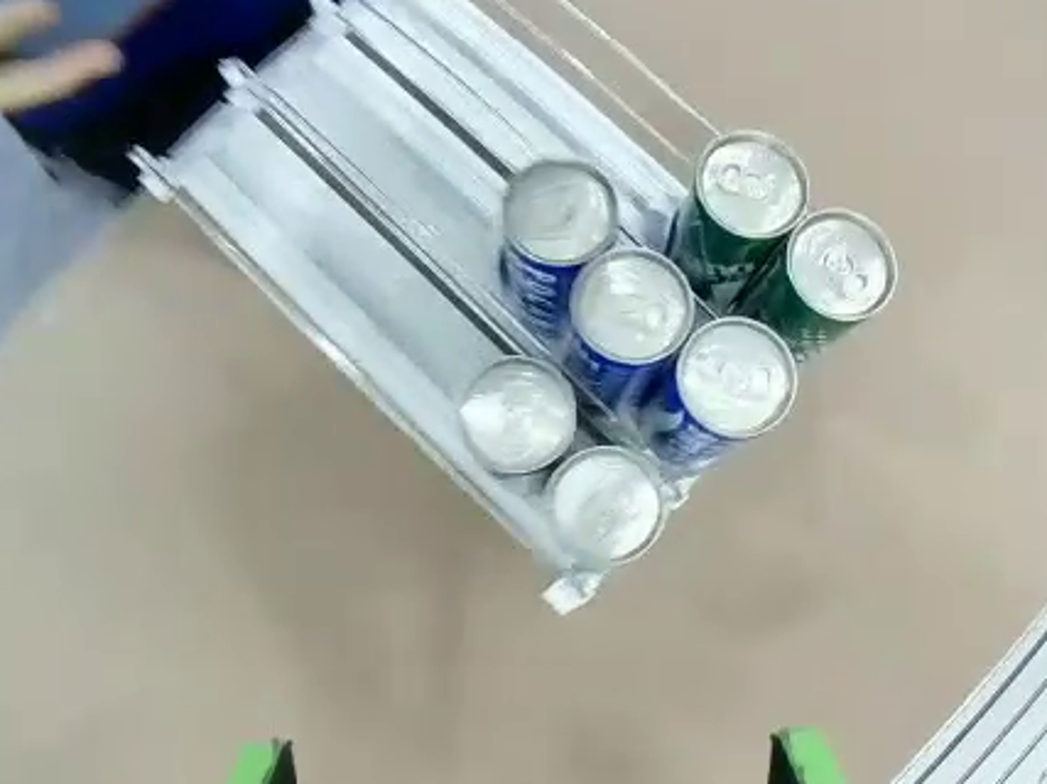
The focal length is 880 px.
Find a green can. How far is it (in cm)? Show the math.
Position in the image: (746, 199)
Opposite edges: (695, 186), (775, 246)
Size in pixels = sqrt((775 - 695)^2 + (246 - 186)^2) = 100 px
Real size ≈ 4.5 cm
Depth = focal length * real size / size in pixels = 880 * 4.5 / 100 = 39.6 cm
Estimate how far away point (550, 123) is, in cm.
51.2
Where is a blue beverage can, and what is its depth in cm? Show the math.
Position in the image: (633, 305)
Opposite edges: (578, 280), (668, 360)
Size in pixels = sqrt((668 - 578)^2 + (360 - 280)^2) = 120 px
Real size ≈ 5.1 cm
Depth = focal length * real size / size in pixels = 880 * 5.1 / 120 = 37.4 cm
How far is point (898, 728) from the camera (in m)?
0.49
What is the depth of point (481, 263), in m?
0.51
